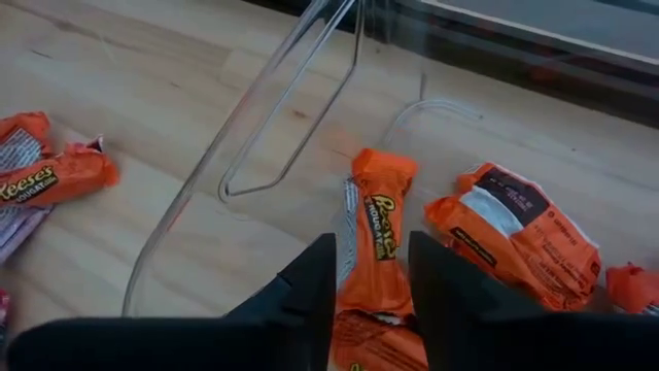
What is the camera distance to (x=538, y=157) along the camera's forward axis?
17.6 centimetres

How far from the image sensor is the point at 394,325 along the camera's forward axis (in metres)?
0.135

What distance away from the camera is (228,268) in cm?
18.4

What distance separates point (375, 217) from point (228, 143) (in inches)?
4.23

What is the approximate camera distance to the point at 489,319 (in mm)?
56

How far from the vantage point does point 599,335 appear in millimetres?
35

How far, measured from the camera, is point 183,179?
8.01 inches

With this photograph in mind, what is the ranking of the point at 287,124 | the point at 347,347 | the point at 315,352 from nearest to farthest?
the point at 315,352
the point at 347,347
the point at 287,124

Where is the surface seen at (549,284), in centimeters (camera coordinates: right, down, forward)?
(8.8, 4.0, 13.5)

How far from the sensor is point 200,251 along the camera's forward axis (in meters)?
0.189

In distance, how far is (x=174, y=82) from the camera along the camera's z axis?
0.739ft

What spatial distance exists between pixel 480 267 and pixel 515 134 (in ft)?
0.266

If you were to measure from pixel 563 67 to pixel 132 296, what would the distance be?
267mm

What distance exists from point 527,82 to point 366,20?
0.101 meters

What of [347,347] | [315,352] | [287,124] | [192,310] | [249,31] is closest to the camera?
[315,352]

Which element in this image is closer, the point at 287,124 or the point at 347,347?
the point at 347,347

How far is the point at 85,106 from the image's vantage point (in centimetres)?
23.1

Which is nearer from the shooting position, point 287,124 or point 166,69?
point 287,124

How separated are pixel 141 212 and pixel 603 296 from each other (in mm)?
243

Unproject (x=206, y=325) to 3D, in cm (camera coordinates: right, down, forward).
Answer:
(-1.4, 1.5, 3.6)

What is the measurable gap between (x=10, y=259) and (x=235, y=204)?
0.481 feet

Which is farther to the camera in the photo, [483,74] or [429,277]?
[483,74]

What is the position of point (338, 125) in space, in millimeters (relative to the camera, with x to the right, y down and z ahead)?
(4, -36, 199)
